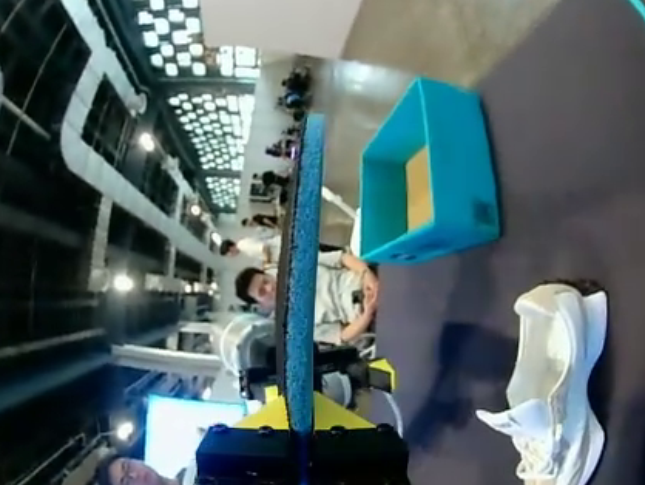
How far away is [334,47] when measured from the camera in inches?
214.37

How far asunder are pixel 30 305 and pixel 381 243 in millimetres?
5828

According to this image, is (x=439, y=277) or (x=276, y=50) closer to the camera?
(x=439, y=277)

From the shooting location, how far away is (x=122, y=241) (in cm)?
643.4

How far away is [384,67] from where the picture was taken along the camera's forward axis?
342.4cm

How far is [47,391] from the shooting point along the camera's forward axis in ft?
12.32

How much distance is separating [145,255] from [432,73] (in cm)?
750.1

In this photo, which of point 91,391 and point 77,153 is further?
point 91,391

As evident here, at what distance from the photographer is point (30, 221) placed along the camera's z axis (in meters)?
3.62

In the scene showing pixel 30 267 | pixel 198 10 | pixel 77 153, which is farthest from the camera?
pixel 198 10

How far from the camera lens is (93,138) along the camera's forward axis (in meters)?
5.04

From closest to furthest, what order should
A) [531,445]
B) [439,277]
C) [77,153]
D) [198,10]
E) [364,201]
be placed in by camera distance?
[531,445] → [439,277] → [364,201] → [77,153] → [198,10]

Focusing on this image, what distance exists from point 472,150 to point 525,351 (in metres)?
0.35

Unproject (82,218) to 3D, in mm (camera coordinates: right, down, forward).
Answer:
(-4596, -586, 5028)

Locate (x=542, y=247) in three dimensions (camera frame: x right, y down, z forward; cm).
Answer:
(32.2, 0.0, 39.7)

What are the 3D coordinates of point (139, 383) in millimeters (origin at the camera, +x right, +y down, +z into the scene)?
(-4260, 3220, 6181)

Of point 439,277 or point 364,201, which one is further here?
point 364,201

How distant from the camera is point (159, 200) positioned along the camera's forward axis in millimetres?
7757

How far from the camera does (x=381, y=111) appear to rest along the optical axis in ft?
11.67

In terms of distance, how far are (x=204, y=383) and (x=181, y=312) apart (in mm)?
2022

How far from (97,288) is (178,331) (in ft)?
7.88

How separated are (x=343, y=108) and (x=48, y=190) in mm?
5230

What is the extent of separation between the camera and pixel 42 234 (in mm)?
3963
